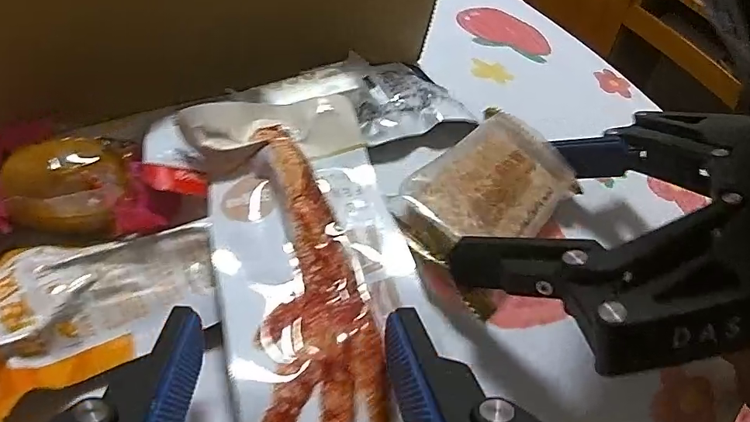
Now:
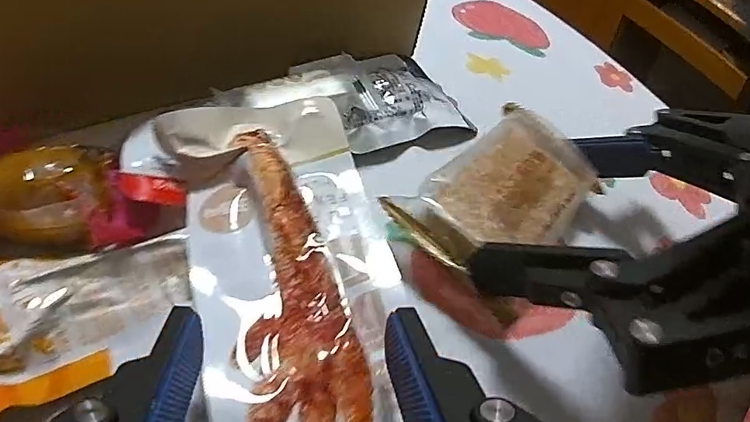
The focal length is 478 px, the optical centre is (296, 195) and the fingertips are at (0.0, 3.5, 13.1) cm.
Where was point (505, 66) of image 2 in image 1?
[508, 71]
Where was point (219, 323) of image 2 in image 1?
[244, 306]
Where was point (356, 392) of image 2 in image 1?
[375, 372]
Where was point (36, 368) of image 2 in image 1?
[59, 352]
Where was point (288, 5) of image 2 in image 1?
[301, 7]
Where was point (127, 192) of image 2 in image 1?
[149, 183]
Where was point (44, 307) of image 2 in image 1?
[69, 292]
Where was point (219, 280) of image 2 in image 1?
[243, 265]
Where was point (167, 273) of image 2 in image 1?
[190, 260]
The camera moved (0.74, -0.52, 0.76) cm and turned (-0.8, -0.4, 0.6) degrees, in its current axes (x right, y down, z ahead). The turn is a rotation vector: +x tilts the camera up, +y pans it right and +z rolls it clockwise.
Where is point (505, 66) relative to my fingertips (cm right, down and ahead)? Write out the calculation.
Same point in image 1: (508, 71)
Lens distortion: too large to triangulate
Depth by eye ≈ 28.1 cm
Right of the camera ≈ 13.6 cm
Down from the camera ≈ -8.4 cm
Offset = (right, down, depth) - fingertips = (13.6, -8.4, 28.1) - (0.0, 3.5, 13.1) = (13.6, -11.9, 15.0) cm
If I closed now, would that point be between the fingertips? no
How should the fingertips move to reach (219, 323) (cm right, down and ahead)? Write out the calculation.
Same point in image 1: (244, 306)
Lens distortion: small
Without the rotation = (244, 306) rotated by (0.8, 0.4, -0.6) degrees = (249, 299)
Shift in x = 249 - 219 = 30 px
Pixels from centre = 249 - 296 = -47 px
Depth = (focal length * move right - pixels from centre * move ahead) / shift = (478 * 0.74 - (-47) * 0.76) / 30 = (353.72 - (-35.72)) / 30 = 389.44 / 30 = 13.0 cm
Right of the camera ≈ -2.2 cm
Down from the camera ≈ 3.6 cm
Offset = (right, down, depth) - fingertips = (-2.2, 3.6, 13.0) - (0.0, 3.5, 13.1) = (-2.2, 0.1, -0.1) cm
If I closed now, would that point be between the fingertips? maybe
